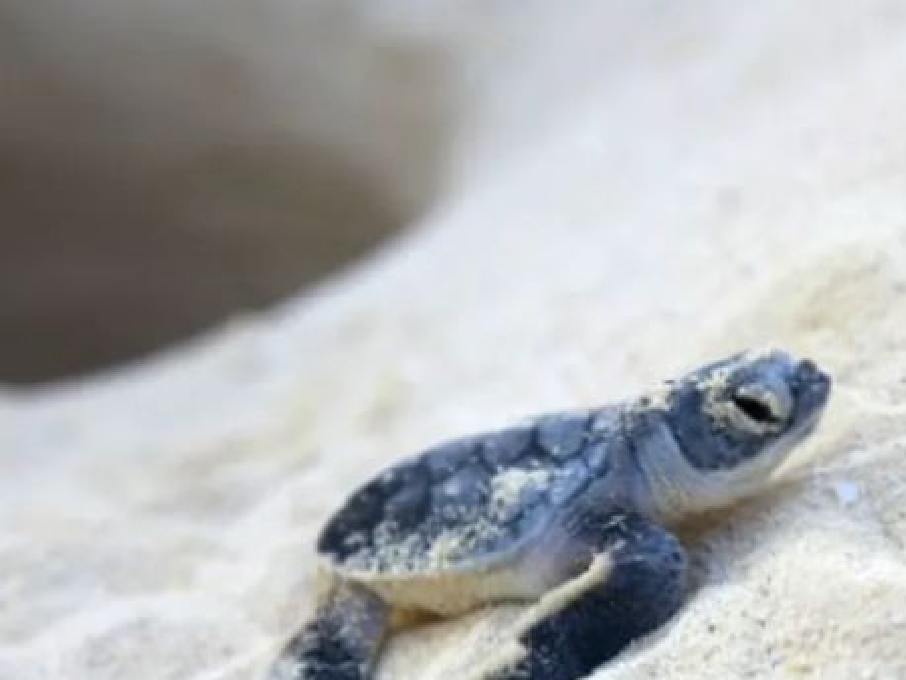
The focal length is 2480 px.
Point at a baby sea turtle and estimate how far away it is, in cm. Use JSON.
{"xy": [548, 528], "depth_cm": 30.5}
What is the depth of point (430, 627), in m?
0.322
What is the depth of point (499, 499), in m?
0.311
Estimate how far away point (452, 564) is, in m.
0.311
